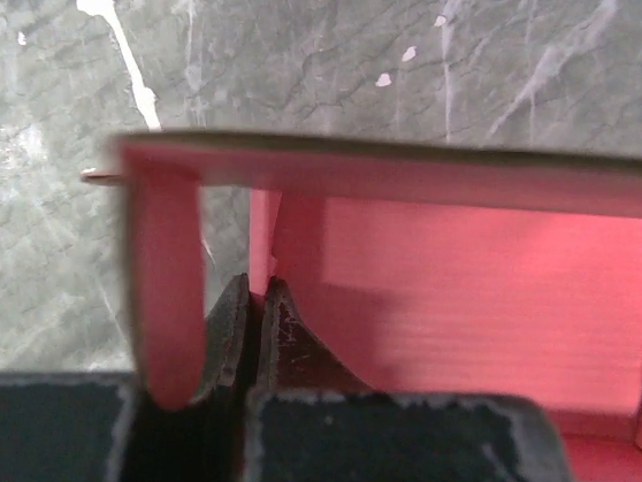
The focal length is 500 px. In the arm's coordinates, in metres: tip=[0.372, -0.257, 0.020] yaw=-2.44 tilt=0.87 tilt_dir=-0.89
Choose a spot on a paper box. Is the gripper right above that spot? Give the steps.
Paper box: at (530, 274)
Spot straight below the gripper: (264, 284)
Gap right in the image ~ 0.082 m
Gap up in the image ~ 0.004 m
Image right, in the arm's axes = (cos(yaw), sin(yaw)) = (cos(-2.44), sin(-2.44)) = (-0.764, -0.645)
Image up, in the arm's axes = (-sin(yaw), cos(yaw)) = (0.645, -0.764)
Move = gap right * image right + gap up * image up = 0.082 * (-0.764, -0.645) + 0.004 * (0.645, -0.764) = (-0.060, -0.056) m
New position = tip + move = (0.372, -0.257) + (-0.060, -0.056) = (0.312, -0.313) m
Length of the move = sqrt((-0.060)**2 + (-0.056)**2) = 0.082 m
Lined up (within 0.02 m)? 0.082 >= 0.02, so no
